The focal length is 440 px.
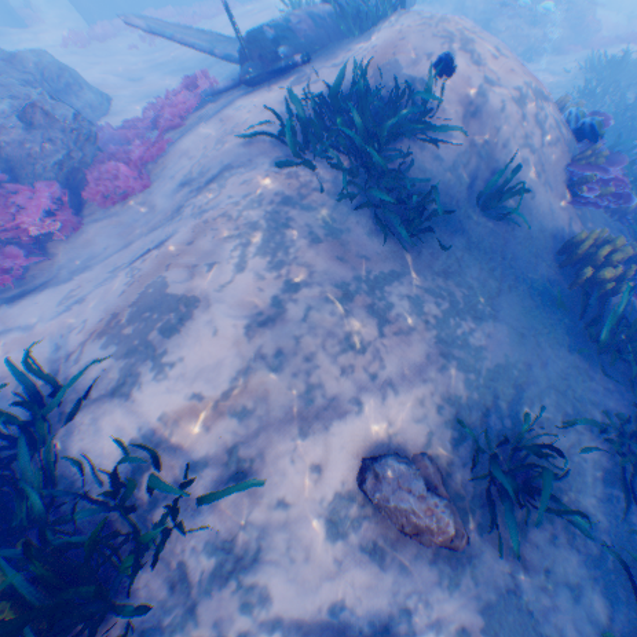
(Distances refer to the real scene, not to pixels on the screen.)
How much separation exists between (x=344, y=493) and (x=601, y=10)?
4043 cm

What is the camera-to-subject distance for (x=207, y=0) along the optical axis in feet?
82.8

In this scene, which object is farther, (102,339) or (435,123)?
(435,123)

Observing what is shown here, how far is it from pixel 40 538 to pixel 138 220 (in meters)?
5.14

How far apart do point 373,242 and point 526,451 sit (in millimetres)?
3414

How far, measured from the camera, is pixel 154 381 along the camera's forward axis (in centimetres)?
524

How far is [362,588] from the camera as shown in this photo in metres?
4.62

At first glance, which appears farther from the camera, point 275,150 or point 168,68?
point 168,68

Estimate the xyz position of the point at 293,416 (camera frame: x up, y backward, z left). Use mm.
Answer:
(-1047, -4993, 244)

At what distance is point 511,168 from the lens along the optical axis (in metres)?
7.36

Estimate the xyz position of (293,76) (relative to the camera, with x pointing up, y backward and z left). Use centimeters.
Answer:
(498, -873, 49)

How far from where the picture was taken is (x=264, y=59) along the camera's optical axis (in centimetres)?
918

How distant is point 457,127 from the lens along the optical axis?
269 inches

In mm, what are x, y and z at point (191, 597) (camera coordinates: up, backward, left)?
(-2593, -4537, 1151)

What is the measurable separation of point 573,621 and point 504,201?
17.9ft

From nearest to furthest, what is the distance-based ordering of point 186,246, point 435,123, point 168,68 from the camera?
1. point 186,246
2. point 435,123
3. point 168,68

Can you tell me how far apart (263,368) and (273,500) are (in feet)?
4.46

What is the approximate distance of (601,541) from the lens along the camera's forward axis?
4.96 meters

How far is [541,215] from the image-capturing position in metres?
7.45

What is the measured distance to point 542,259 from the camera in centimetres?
715

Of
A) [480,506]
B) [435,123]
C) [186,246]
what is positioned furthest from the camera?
[435,123]

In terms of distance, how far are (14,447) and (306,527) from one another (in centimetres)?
351
